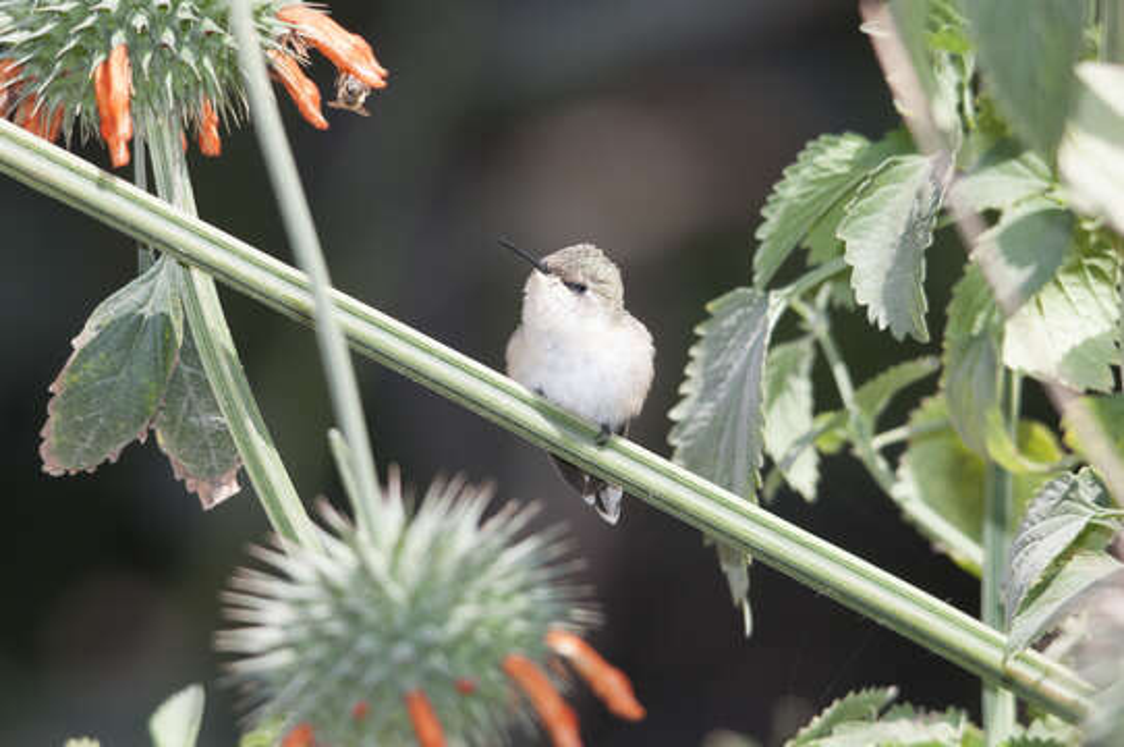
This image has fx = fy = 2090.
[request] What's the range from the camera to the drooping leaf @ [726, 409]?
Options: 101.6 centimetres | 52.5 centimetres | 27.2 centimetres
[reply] 52.5 centimetres
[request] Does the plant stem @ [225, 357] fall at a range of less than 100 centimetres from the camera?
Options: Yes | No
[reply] Yes
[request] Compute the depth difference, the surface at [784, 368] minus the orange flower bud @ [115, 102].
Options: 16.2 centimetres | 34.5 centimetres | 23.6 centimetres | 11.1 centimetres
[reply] 11.1 centimetres
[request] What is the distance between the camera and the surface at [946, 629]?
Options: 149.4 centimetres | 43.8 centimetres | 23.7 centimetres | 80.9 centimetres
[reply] 43.8 centimetres
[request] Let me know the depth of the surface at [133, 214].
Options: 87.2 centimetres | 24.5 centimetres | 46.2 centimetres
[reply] 46.2 centimetres
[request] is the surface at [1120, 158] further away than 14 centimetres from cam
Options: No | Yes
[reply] Yes
